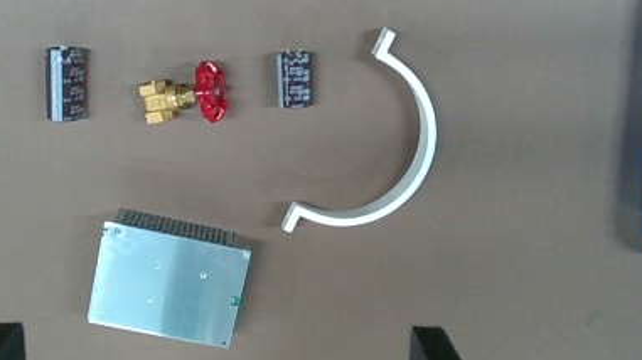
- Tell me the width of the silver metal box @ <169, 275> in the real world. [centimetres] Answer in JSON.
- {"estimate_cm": 12.8}
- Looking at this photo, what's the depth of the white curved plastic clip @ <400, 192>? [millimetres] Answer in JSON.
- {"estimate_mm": 579}
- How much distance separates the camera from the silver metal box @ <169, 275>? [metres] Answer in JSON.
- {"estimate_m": 0.572}
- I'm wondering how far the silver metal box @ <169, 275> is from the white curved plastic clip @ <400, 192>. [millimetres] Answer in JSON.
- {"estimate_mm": 216}
